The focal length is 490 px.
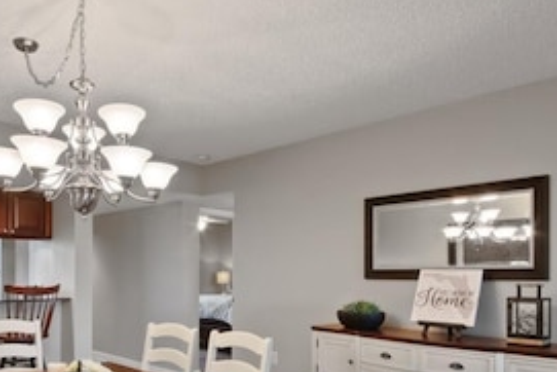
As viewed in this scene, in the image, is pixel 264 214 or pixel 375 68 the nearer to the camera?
pixel 375 68

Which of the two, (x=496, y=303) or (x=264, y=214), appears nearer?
(x=496, y=303)

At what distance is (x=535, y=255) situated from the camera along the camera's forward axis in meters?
2.95

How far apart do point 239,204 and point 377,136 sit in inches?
55.0

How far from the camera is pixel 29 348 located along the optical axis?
7.54 feet

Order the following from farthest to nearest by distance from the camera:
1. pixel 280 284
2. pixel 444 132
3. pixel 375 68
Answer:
pixel 280 284
pixel 444 132
pixel 375 68

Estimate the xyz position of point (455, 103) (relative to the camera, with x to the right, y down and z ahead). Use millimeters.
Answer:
(1070, -461, 3404)

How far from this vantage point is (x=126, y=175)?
196cm

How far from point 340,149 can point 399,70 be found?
1.11 metres

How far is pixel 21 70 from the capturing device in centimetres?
259

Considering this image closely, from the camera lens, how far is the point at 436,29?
2461 millimetres

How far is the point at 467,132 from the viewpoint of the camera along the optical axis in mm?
3329

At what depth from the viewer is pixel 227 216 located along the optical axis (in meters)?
7.24

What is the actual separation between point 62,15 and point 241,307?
2.90 meters

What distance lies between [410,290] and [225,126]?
5.70 ft

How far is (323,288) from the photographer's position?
381 cm

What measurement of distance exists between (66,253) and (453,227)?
3.15 meters

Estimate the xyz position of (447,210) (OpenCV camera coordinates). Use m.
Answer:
(1.04, 0.20, 3.31)

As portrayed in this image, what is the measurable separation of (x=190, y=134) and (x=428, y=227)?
6.07 ft

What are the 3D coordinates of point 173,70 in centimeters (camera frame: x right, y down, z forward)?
(-58, -58, 272)

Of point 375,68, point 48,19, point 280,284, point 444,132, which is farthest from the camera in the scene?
point 280,284

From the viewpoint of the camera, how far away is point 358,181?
3.77 m

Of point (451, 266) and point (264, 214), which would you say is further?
point (264, 214)
